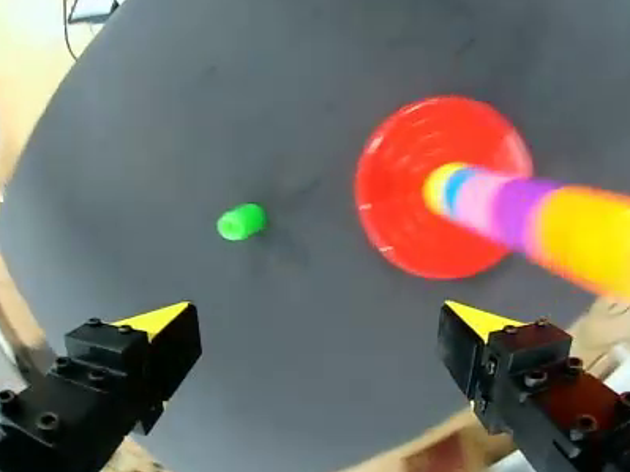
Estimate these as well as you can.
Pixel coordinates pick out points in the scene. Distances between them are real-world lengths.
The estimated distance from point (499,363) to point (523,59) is 12.6 inches.
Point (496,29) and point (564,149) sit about 5.6 inches from each other.
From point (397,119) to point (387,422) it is 13.9 inches.
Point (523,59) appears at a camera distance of 9.9 inches.
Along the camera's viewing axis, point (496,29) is 9.8 inches out.
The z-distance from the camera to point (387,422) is 14.5 inches.
